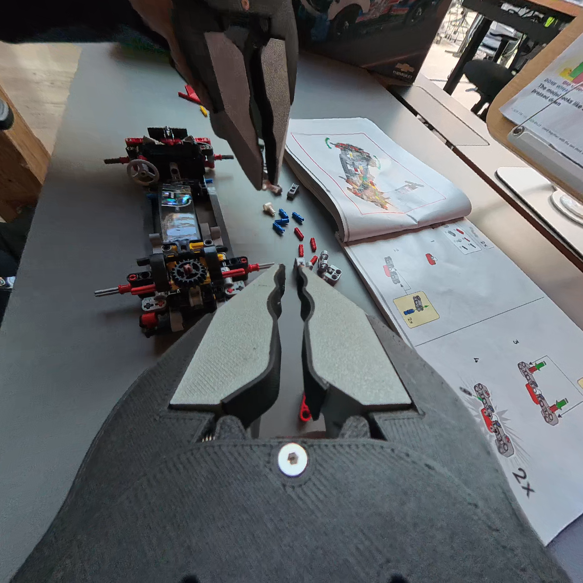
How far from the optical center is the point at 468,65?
5.821 feet

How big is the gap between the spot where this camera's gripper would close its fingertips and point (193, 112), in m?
0.359

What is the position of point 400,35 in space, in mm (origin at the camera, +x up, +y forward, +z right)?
(562, 538, 239)

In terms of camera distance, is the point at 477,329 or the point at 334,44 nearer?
the point at 477,329

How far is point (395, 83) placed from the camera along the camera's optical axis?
576mm

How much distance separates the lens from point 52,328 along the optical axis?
174 mm

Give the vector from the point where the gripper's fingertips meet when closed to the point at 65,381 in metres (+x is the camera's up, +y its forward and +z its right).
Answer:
(-0.072, 0.005, -0.146)

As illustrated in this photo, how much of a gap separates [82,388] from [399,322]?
9.49 inches

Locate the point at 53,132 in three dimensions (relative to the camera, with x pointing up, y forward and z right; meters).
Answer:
(0.904, 1.391, -1.355)

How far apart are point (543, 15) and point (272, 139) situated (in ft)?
7.143

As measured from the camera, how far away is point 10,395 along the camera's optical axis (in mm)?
150

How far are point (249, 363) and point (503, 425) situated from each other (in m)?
0.218

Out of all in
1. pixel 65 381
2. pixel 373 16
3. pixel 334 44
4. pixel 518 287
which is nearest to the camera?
pixel 65 381

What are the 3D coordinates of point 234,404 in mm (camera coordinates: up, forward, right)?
(-30, 65, -15)

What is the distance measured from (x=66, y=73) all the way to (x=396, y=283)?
288.9 cm

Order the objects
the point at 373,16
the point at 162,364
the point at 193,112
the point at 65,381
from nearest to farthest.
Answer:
the point at 162,364
the point at 65,381
the point at 193,112
the point at 373,16

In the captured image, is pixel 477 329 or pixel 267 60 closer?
pixel 267 60

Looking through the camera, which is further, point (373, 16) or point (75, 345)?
point (373, 16)

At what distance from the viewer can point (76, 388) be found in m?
0.157

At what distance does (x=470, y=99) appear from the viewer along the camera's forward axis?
2.328 meters

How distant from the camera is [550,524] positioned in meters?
0.155

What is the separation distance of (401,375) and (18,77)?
115.14 inches

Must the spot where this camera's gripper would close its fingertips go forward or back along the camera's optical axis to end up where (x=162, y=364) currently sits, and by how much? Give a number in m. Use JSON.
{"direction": "back", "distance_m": 0.078}

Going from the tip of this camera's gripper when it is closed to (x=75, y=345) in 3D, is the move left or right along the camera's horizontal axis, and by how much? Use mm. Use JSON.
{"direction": "left", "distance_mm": 150}

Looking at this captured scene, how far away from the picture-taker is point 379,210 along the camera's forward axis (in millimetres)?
275

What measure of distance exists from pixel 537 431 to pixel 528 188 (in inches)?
15.51

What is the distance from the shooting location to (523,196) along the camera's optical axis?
374 mm
